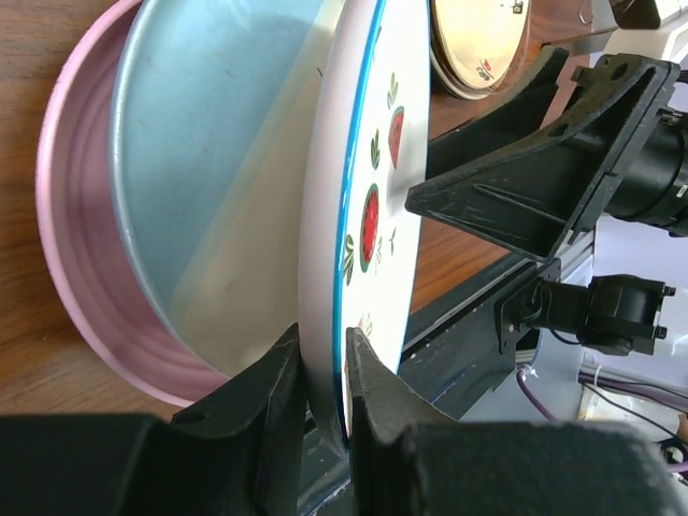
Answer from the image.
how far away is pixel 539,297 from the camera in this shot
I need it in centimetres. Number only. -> 53.1
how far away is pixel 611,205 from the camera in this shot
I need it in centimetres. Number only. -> 23.5
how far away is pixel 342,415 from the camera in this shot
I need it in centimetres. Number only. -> 11.4
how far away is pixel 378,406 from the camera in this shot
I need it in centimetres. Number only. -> 7.6
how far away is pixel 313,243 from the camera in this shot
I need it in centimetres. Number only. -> 10.3
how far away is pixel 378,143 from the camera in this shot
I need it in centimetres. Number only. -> 17.2
